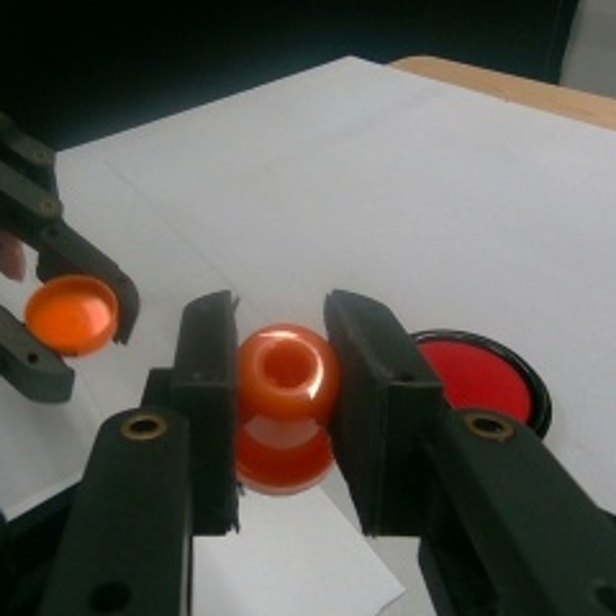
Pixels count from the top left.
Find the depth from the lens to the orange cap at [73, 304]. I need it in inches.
6 inches
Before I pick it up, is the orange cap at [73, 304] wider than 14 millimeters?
yes
